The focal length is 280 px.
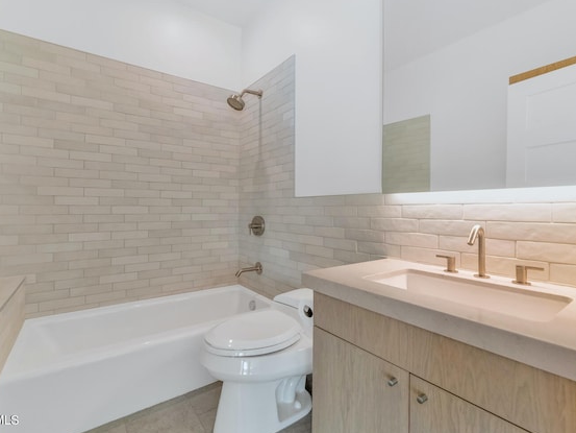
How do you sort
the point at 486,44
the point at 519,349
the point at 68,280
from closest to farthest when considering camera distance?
the point at 519,349 < the point at 486,44 < the point at 68,280

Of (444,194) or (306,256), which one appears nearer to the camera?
(444,194)

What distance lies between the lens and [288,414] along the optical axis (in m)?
1.49

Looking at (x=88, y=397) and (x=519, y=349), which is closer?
(x=519, y=349)

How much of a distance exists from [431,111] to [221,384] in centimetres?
199

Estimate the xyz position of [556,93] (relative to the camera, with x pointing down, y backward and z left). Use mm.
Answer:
(-405, -955, -882)

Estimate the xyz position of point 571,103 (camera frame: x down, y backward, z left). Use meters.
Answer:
(-0.36, -0.92, -0.90)

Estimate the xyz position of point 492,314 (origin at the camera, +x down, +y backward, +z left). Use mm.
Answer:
(228, -665, -473)

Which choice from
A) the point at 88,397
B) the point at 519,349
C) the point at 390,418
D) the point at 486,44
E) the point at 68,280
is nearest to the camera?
the point at 519,349

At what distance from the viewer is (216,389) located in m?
1.73

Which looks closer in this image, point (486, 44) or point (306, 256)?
point (486, 44)

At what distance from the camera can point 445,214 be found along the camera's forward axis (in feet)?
4.03

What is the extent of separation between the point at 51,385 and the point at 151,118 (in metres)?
1.82

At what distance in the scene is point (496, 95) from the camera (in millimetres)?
1081

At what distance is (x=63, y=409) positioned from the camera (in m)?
1.30

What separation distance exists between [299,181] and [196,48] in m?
1.52

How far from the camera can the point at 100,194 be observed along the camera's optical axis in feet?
6.35

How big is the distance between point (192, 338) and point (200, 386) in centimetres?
34

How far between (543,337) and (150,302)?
225 cm

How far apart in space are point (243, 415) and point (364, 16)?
7.09 ft

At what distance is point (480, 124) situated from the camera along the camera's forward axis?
112 centimetres

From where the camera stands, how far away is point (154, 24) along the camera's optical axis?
2.12 metres

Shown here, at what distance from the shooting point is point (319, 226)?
1.81 m
